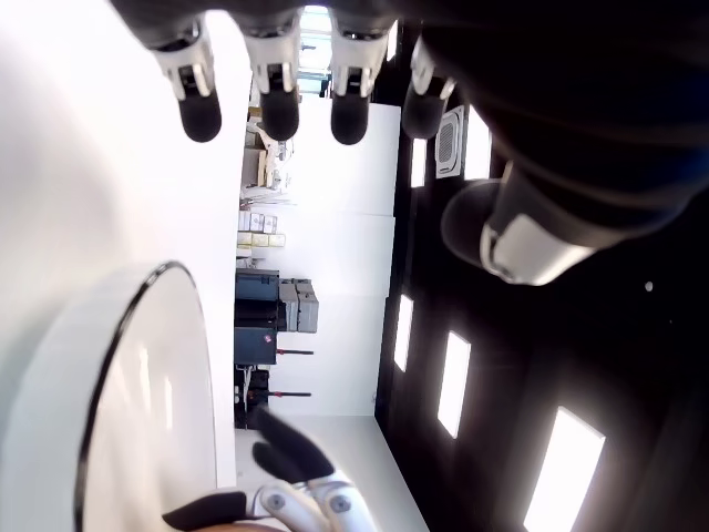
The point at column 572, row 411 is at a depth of 2.50 metres.
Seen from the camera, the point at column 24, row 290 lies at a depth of 0.09 metres.
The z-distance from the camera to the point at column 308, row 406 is 5.54 metres.
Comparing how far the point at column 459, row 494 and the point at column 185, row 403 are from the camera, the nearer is the point at column 185, row 403.
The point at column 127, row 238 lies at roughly 0.18 metres from the camera.
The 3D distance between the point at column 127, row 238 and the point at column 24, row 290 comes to 0.09 metres.
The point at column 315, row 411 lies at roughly 5.55 metres from the camera.
